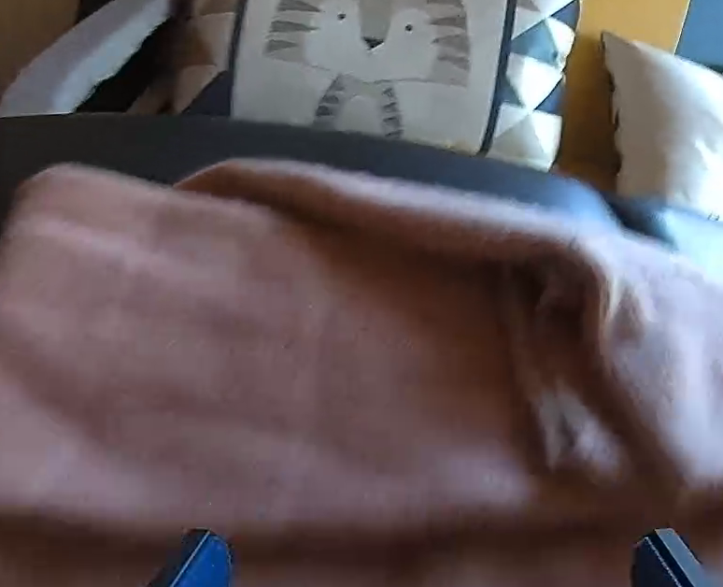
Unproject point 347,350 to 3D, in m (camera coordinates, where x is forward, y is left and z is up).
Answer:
(0.175, 0.004, -0.017)

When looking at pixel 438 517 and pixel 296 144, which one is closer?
pixel 438 517

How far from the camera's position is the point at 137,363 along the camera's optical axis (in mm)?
160

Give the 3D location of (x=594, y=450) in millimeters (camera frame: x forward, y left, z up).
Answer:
(150, -67, -44)

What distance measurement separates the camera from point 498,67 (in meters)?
0.666

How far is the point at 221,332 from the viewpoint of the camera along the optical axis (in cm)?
17.2

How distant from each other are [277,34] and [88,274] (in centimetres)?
55.0

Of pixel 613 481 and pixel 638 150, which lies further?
pixel 638 150

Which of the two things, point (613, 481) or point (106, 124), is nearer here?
point (613, 481)

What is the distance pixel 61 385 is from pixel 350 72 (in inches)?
23.08

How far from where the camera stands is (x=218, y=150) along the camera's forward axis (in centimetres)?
31.1

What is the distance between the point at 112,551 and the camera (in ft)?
0.407

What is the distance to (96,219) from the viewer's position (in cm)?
18.8

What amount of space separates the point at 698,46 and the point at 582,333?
2.833 feet

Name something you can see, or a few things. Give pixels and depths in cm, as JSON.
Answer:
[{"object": "pink sweater", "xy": [268, 356], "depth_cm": 16.9}]

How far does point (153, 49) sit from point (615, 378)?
781 millimetres

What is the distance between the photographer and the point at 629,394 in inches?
6.42

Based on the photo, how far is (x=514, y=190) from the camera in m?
0.330
